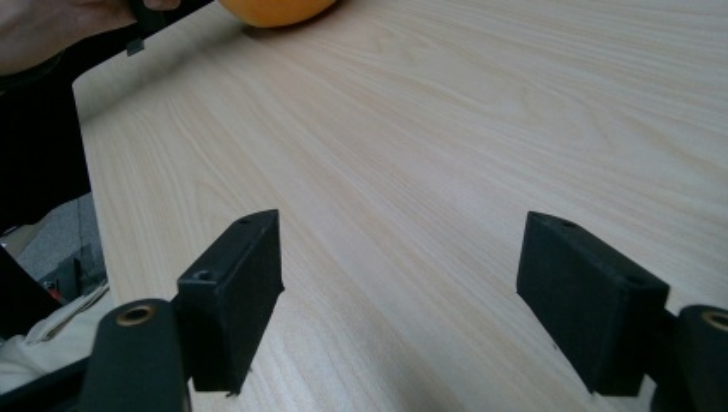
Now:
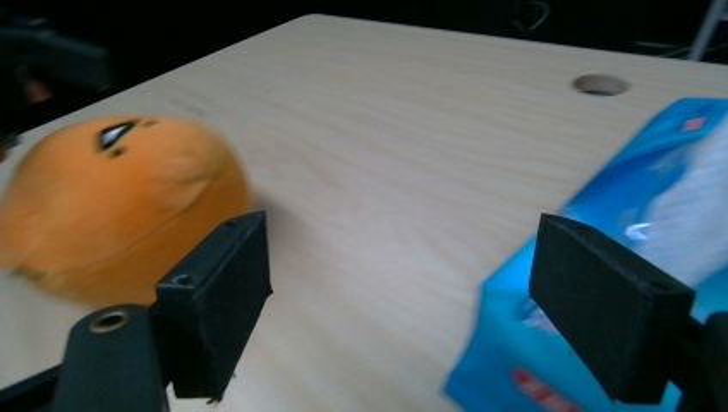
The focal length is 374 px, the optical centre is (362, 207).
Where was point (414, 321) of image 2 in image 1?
[637, 241]
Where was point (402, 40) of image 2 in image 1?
out of view
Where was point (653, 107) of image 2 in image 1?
out of view
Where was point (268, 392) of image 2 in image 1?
[427, 312]
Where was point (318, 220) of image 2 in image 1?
[471, 110]
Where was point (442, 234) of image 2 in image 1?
[666, 125]
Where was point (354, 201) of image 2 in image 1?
[519, 87]
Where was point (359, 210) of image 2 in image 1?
[528, 97]
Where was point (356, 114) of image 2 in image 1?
out of view
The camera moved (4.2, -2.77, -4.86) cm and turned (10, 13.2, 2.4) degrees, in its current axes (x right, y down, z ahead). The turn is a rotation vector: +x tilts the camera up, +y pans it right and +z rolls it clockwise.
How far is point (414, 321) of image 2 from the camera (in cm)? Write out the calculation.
Same point in image 1: (637, 241)
Lens distortion: small
With the camera's turn undone = (637, 241) rotated by (-10, -13.2, -2.4) degrees = (529, 291)
Shift in x = 529 - 414 = 115 px
Pixels from centre = 529 - 362 = 167 px
Depth = (focal length * move right - pixels from centre * move ahead) / shift = (374 * 4.2 - 167 * (-4.86)) / 115 = (1570.8 - (-811.62)) / 115 = 2382.42 / 115 = 20.7 cm
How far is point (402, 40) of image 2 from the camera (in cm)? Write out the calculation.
Same point in image 1: out of view, so can't triangulate
Depth by eye ≈ 53.1 cm
